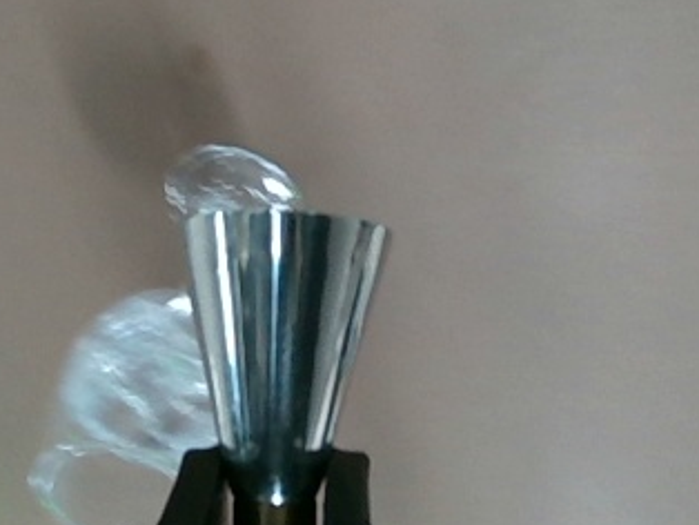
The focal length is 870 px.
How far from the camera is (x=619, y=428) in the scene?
1.798 feet

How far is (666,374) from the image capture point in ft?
1.696

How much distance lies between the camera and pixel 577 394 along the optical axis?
53.4 cm

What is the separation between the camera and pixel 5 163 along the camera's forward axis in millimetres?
469

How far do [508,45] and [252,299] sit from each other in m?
0.279

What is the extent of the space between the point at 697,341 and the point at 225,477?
0.405 meters

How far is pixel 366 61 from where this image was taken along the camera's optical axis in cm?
41.0

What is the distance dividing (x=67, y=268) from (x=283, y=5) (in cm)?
21.7

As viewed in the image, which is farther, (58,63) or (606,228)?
(606,228)

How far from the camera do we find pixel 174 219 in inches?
18.93

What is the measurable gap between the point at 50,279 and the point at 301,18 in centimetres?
23.3

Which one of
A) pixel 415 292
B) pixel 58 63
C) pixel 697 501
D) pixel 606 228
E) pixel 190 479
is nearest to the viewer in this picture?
pixel 190 479

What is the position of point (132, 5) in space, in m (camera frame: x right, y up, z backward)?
(-0.104, 0.123, -0.403)

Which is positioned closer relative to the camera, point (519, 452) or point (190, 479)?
point (190, 479)

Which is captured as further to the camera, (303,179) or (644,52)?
(303,179)

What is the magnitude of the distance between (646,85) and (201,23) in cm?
21.3

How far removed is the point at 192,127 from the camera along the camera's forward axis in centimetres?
44.3

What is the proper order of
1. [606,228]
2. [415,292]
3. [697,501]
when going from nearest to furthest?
[606,228] → [415,292] → [697,501]

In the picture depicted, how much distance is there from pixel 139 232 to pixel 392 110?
0.166m

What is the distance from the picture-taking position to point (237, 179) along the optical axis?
0.457 meters

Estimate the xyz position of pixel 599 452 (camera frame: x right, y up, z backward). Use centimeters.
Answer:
(16.0, -12.1, -56.4)

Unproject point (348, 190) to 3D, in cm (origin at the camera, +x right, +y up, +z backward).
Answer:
(-0.1, 3.9, -45.8)

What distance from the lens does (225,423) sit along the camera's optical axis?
0.160m
